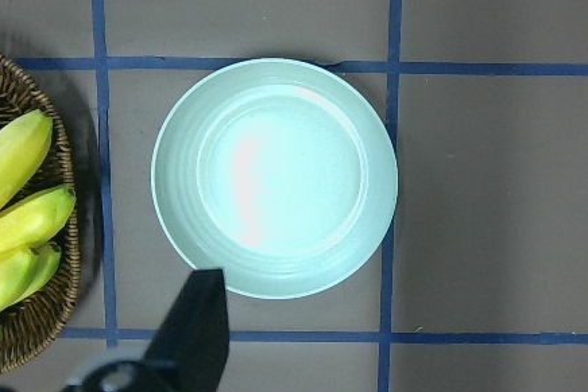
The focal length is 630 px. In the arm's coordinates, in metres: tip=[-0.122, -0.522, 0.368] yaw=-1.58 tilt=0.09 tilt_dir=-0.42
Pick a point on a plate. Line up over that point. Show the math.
Plate: pixel (275, 166)
Spot straight below the gripper: (379, 121)
Error right in the image ≈ -0.086 m
Error up in the image ≈ -0.038 m
Image right, in the arm's axes = (cos(yaw), sin(yaw)) = (cos(-1.58), sin(-1.58)) = (-0.009, -1.000)
Image up, in the arm's axes = (-sin(yaw), cos(yaw)) = (1.000, -0.009)
Move = error right * image right + error up * image up = -0.086 * (-0.009, -1.000) + (-0.038) * (1.000, -0.009) = (-0.037, 0.086) m
New position = tip + move = (-0.122, -0.522) + (-0.037, 0.086) = (-0.159, -0.436) m
Length of the move = sqrt((-0.037)^2 + 0.086^2) = 0.094 m
Lined up to begin with (within 0.02 m)? 0.094 >= 0.02, so no
